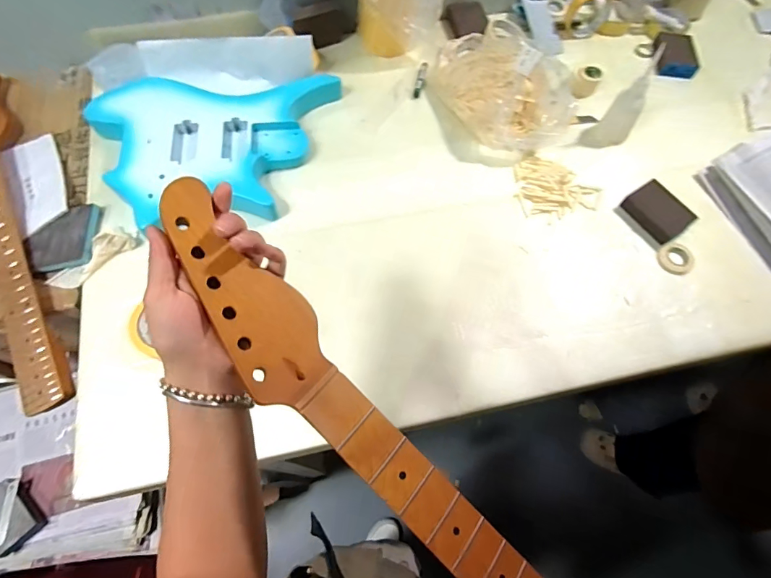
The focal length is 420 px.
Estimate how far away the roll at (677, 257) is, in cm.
66.6
